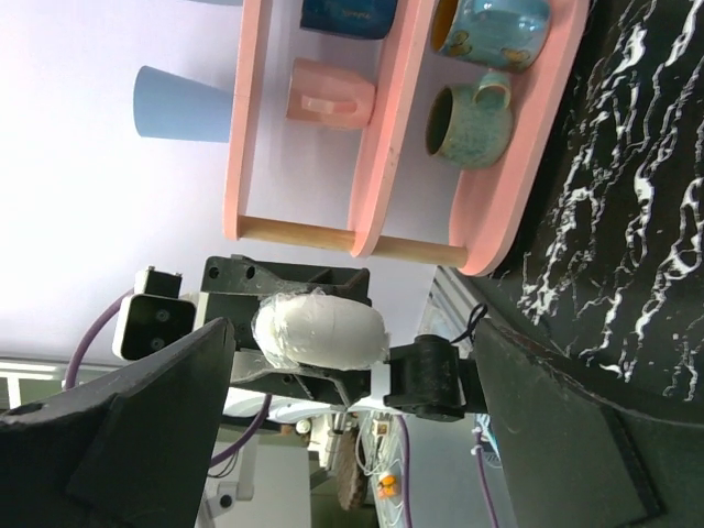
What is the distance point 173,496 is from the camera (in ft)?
0.325

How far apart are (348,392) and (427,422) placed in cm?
58.1

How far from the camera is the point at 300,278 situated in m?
0.249

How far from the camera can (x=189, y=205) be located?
67.9cm

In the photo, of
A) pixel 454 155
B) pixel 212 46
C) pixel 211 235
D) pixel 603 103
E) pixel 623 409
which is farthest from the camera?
pixel 211 235

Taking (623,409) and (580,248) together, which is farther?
(580,248)

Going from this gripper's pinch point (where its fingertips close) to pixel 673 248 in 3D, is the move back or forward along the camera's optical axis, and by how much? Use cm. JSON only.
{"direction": "forward", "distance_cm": 18.5}

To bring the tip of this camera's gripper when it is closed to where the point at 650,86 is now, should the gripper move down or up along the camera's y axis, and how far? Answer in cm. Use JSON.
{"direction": "up", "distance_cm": 18.0}

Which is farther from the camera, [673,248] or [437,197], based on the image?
[437,197]

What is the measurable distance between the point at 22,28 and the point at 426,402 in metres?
0.677

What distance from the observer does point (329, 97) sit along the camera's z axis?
53.4cm

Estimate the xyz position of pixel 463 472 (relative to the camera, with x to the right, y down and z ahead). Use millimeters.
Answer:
(151, 286, 602)

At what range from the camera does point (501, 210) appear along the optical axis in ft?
1.784

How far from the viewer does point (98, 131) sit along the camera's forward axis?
61.3cm

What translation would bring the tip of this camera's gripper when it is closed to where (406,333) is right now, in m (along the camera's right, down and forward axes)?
(0.101, 0.110, 0.705)

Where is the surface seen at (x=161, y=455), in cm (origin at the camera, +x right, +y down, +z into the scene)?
(-4.2, 4.1, 9.3)

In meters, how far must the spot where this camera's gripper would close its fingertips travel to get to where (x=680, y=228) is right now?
0.316

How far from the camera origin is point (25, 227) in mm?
656

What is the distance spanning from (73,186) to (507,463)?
0.724m

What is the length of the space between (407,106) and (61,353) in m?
0.730

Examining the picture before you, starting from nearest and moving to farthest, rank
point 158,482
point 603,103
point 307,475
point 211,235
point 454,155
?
point 158,482 → point 603,103 → point 454,155 → point 211,235 → point 307,475

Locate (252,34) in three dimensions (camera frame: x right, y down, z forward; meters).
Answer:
(-0.099, -0.222, 0.406)

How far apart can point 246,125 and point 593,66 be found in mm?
369

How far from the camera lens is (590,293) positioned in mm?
415

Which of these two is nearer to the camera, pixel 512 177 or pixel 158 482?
pixel 158 482

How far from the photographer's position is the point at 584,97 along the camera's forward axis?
1.502ft

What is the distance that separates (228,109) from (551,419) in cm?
55.3
